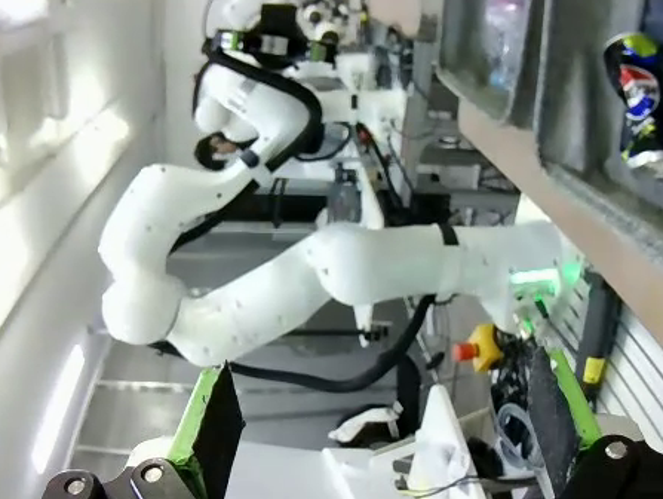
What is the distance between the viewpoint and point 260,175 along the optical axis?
87.8 cm

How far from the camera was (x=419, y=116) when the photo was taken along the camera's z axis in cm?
176.7

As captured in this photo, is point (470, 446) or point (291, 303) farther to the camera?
point (470, 446)

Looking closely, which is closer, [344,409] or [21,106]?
[21,106]

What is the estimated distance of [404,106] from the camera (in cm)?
174.4

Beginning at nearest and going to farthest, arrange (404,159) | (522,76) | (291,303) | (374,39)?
(522,76) → (291,303) → (404,159) → (374,39)

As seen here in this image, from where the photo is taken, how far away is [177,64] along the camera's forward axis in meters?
5.194

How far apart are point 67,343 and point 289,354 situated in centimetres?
176.9

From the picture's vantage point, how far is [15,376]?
2.402 metres

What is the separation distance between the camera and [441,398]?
109.5cm

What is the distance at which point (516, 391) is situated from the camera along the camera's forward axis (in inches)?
36.47

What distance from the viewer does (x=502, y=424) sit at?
0.942 m

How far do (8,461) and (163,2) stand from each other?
438.4cm

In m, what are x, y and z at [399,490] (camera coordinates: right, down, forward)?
(0.130, 0.474, 0.991)

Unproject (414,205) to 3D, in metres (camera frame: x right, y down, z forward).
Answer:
(0.305, -0.161, 1.984)

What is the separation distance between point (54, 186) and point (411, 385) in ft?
7.968

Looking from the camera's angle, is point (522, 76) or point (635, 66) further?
point (522, 76)

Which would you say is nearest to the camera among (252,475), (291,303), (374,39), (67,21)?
(291,303)

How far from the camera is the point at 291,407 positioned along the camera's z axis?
12.610 ft

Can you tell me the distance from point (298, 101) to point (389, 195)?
4.003 ft

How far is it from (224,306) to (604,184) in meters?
0.576

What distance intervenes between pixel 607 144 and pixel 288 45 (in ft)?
1.393

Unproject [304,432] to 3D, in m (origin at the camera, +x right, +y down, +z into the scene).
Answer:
(-0.195, 1.297, 3.705)
